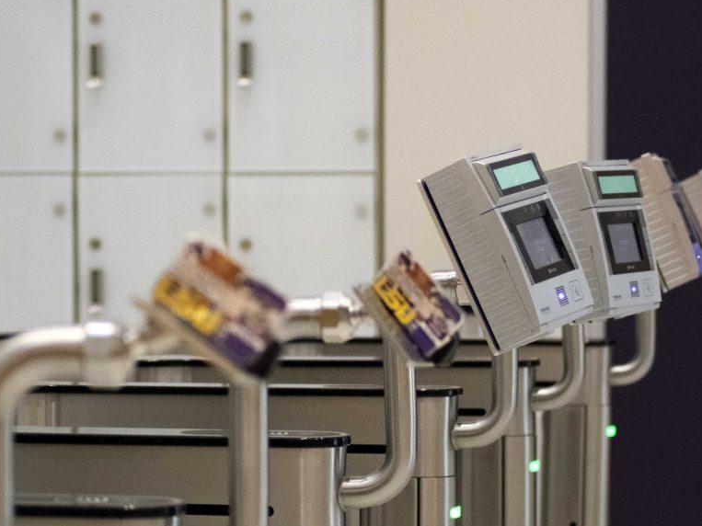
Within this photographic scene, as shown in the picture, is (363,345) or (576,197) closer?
(576,197)

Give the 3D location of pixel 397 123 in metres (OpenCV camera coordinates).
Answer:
(0.16, -0.47, 9.86)

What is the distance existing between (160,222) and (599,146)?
5.01ft

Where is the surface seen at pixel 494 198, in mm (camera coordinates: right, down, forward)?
(222, -100, 4508)

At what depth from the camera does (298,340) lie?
8.12 m

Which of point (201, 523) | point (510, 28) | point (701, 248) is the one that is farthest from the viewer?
point (510, 28)

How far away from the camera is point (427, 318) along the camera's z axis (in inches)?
118

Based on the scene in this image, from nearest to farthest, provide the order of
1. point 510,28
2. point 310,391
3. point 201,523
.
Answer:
point 201,523 < point 310,391 < point 510,28

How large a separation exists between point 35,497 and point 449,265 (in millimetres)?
6655

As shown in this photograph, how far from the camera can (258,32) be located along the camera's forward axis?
9919 mm

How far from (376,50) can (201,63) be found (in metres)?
0.60

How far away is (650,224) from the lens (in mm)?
6828

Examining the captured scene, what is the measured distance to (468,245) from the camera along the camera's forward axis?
4.48 meters

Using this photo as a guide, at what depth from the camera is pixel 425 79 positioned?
9873 mm

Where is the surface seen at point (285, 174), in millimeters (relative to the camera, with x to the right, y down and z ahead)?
(-222, -301, 9932)

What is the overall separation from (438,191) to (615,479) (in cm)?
582

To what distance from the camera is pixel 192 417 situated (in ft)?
17.3

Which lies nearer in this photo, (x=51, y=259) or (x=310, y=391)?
(x=310, y=391)

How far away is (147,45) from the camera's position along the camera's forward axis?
32.7 ft

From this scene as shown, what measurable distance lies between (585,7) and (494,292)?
18.1ft

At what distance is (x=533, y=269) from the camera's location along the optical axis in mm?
4432

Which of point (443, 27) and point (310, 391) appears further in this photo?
point (443, 27)

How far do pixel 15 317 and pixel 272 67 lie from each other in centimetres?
125
